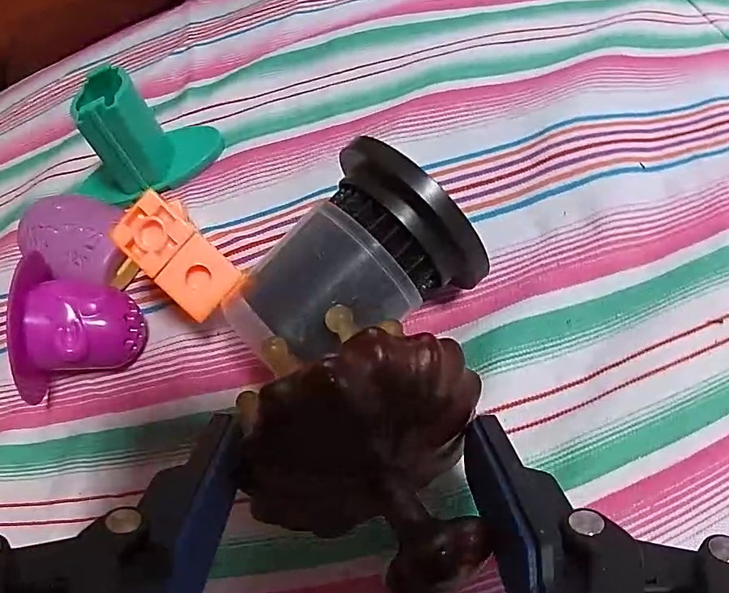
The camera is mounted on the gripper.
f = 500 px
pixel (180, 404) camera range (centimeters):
16
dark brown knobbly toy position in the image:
(365, 440)
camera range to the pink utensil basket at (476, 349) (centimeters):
Not visible.
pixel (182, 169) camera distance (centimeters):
20
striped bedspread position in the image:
(639, 230)
